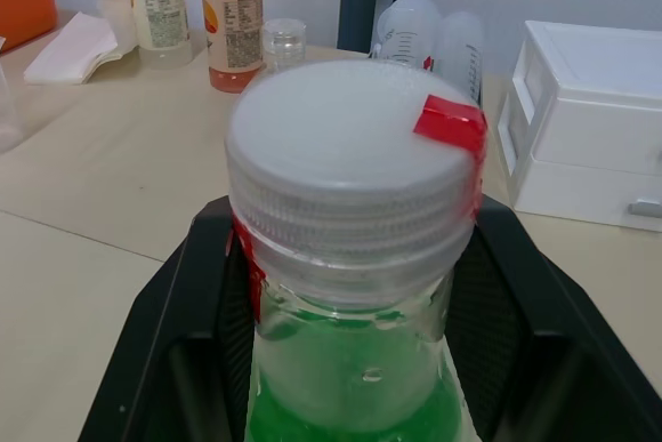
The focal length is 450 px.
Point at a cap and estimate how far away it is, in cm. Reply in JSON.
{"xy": [356, 168], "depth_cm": 5.6}
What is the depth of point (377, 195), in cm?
5.4
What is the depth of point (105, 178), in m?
0.368
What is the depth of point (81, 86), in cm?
50.3
